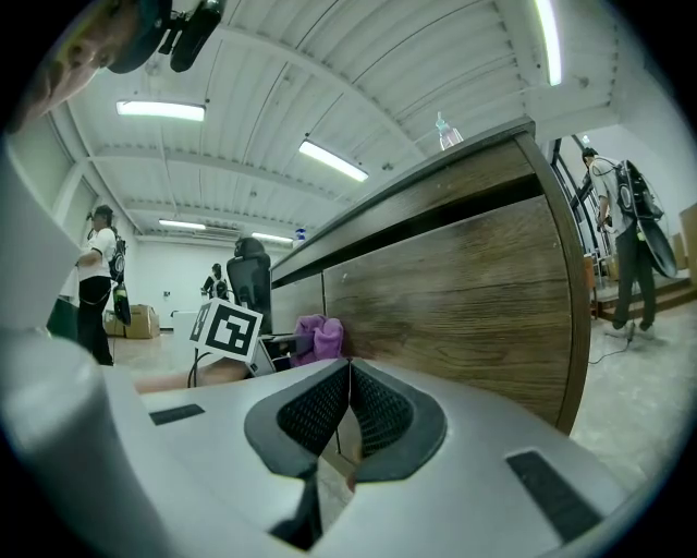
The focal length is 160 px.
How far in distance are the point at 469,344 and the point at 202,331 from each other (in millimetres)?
291

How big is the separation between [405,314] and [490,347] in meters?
0.105

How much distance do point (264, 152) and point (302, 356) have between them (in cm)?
298.3

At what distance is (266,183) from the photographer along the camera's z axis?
2.706 metres

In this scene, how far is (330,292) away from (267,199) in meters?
3.831

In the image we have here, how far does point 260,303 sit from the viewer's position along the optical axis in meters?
1.215

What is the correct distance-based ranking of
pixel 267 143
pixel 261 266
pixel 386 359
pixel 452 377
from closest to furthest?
pixel 452 377 → pixel 386 359 → pixel 261 266 → pixel 267 143

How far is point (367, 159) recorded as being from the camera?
2438mm

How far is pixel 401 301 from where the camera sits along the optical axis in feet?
0.691

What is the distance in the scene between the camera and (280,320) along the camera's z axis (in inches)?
21.38

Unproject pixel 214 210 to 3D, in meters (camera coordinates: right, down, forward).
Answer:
(-3.219, -1.607, 3.089)

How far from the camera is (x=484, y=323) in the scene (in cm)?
13.5

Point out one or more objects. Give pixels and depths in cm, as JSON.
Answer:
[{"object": "cloth", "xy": [319, 336], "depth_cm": 28.4}]

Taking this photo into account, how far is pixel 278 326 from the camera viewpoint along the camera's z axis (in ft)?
1.836

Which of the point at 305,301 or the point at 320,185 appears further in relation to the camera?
the point at 320,185

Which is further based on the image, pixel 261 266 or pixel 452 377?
pixel 261 266

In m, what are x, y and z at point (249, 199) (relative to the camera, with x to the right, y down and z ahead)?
(-2.181, -1.719, 3.078)

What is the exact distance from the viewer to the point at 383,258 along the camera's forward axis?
23.4 centimetres
